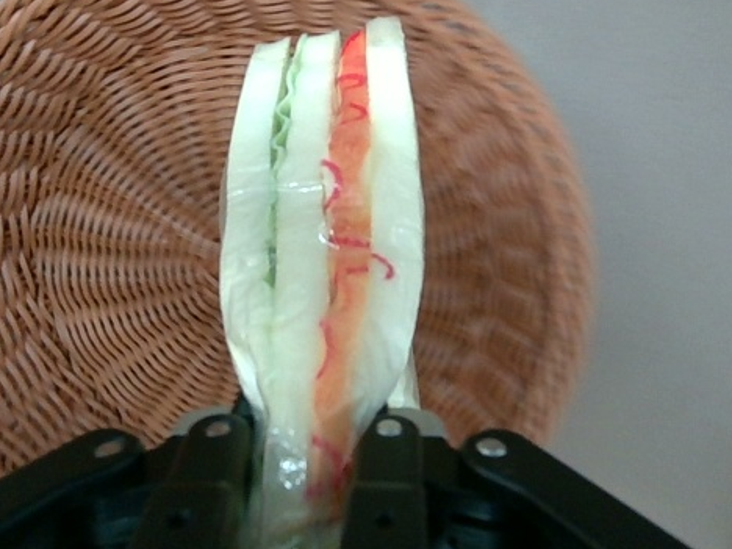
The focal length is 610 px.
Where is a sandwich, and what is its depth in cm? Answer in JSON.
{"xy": [326, 258], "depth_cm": 13.3}
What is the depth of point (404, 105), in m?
0.154
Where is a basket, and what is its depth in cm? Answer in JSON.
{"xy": [52, 211], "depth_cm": 29.2}
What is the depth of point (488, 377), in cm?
27.8
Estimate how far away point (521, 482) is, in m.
0.099
